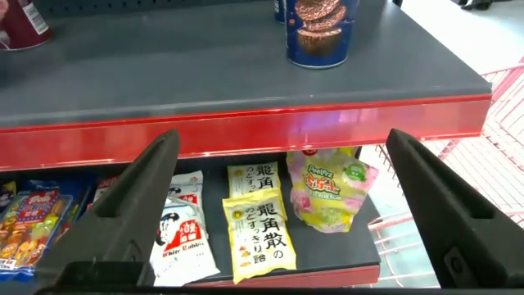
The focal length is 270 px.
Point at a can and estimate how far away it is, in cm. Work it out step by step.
Pixel: (319, 19)
Opposite edges: (286, 34), (351, 34)
Size in the image = 351 − 286 = 65 px
Actual size ≈ 4.5 cm
Depth = focal length × actual size / size in the image = 270 × 4.5 / 65 = 18.7 cm
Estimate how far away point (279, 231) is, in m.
0.360
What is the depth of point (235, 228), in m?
0.366
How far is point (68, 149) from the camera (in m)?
0.228
